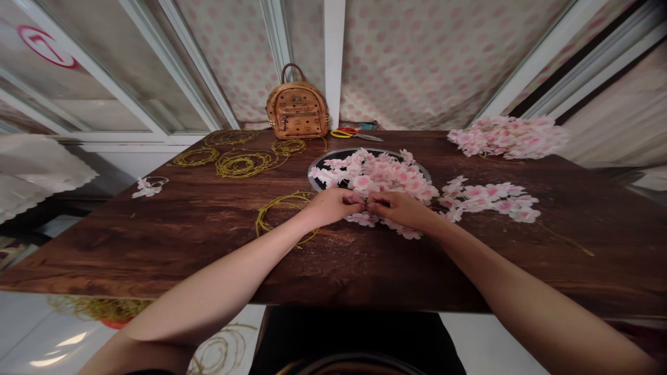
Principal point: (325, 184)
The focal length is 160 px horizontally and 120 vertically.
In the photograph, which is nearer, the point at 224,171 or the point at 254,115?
the point at 224,171

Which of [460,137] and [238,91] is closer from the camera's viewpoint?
[460,137]

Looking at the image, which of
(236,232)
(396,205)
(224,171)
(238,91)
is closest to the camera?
(396,205)

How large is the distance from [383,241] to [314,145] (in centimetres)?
43.9

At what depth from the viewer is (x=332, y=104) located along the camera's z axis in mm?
587

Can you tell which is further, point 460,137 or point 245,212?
point 460,137

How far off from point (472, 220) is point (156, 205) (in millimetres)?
663

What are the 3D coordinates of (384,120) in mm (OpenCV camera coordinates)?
(277, -403, 766)

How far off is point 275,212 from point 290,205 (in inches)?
1.38

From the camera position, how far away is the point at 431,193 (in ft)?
1.031

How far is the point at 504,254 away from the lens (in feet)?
0.880

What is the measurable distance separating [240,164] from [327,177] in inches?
11.30

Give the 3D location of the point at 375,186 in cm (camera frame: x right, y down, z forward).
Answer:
(10.6, 0.4, 34.9)

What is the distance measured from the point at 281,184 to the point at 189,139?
0.739 metres

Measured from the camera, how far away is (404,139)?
587 millimetres

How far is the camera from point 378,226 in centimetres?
30.4

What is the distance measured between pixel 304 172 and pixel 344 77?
539mm

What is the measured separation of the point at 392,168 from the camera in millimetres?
347

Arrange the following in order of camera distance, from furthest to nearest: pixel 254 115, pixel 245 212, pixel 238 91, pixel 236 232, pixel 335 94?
1. pixel 254 115
2. pixel 238 91
3. pixel 335 94
4. pixel 245 212
5. pixel 236 232

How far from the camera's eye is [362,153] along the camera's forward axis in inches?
17.88

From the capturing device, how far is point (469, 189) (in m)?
0.337

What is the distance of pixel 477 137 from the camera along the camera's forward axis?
47.3 cm

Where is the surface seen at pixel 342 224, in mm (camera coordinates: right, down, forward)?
(32, 99, 312)
